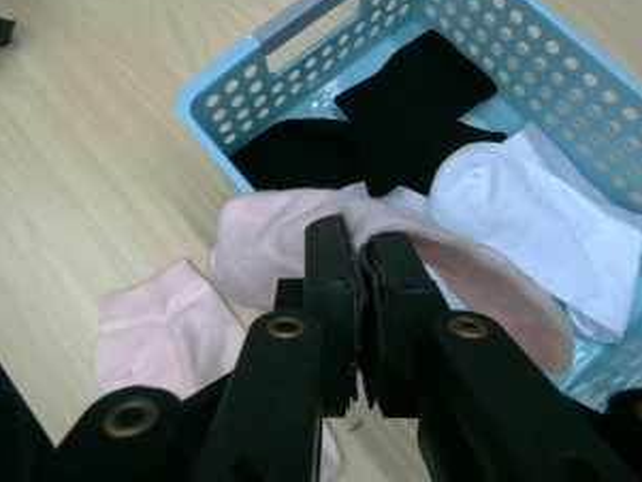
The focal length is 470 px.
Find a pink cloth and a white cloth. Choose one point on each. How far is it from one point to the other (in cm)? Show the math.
Pink cloth: pixel (171, 333), depth ≈ 31.1 cm
White cloth: pixel (512, 199), depth ≈ 29.4 cm
Offset across the image ≈ 23.9 cm
Depth offset = 31.1 - 29.4 = 1.7 cm
Straight-line distance = √(offset across the image² + depth offset²) = √(23.9² + 1.7²) = 24.0 cm
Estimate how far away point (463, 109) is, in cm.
33.0
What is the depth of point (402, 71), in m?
0.343
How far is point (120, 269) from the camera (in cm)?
32.4
